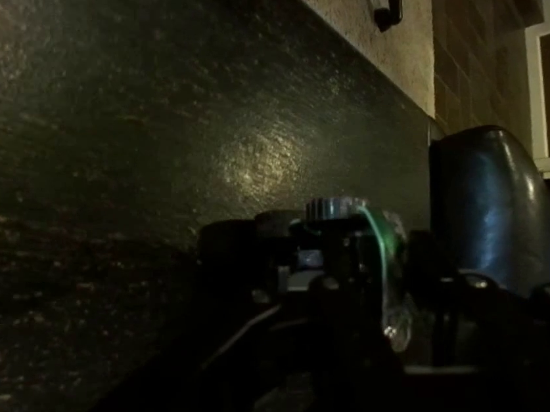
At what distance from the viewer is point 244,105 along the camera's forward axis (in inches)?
8.73

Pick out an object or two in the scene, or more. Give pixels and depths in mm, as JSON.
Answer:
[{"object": "dark table", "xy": [129, 98], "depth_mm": 174}, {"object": "dark toy car", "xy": [335, 208], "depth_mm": 165}, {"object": "black leather sofa", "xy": [489, 210], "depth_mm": 665}]

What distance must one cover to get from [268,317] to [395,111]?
0.882ft

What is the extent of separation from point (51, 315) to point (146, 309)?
3.4cm

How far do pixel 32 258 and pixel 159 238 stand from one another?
46 mm

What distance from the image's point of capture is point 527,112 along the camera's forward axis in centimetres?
254.0

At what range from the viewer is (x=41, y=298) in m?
0.144

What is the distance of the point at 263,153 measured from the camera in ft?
0.753

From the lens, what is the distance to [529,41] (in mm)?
2578

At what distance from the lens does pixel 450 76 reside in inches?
64.75

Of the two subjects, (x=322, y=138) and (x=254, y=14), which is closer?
(x=254, y=14)

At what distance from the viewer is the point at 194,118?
0.198 m

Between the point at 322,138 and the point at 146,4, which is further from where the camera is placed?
the point at 322,138

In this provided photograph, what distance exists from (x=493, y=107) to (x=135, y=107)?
6.936 feet

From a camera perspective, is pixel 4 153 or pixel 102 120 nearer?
pixel 4 153

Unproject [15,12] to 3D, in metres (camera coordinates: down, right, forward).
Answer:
(-0.058, -0.077, 0.146)

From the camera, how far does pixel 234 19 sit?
0.221m

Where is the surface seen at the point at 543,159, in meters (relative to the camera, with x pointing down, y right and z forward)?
(-0.244, 1.396, 2.461)
